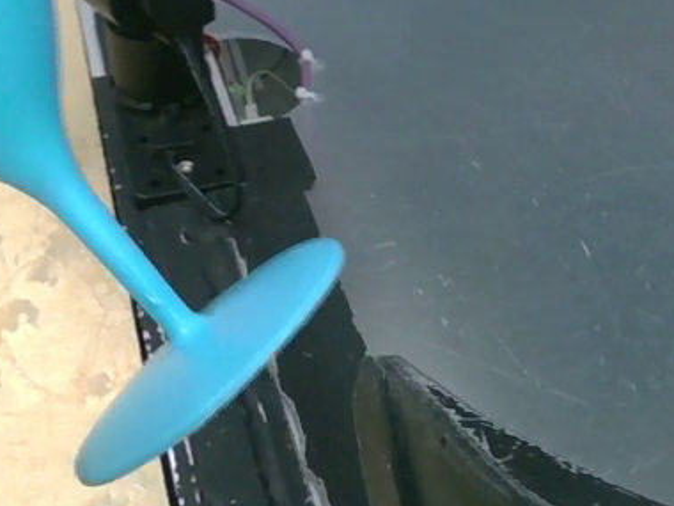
Checking: how far is the spot at pixel [410, 505] from my camera right now?
Approx. 12.5cm.
Can you tell how far the spot at pixel [391, 34] is from the camera?
Approx. 57.0cm.
Of the spot at pixel [112, 157] and the spot at pixel [669, 450], is the latter farther from the camera? True or false?
False.
Tell me how far it is between the spot at pixel [667, 503] and the spot at pixel [669, 450].
Approx. 2.8cm.
Tell me if the spot at pixel [412, 224] is nearer to the camera than 100cm. True or false?
True.
How far does the camera sit from the spot at pixel [667, 503]?
Approx. 37.1cm.
Can you estimate how far the spot at pixel [391, 34] is from the spot at pixel [412, 224]?
Approx. 18.2cm.
Depth estimate for the spot at pixel [446, 293], please.
Approx. 43.0cm.
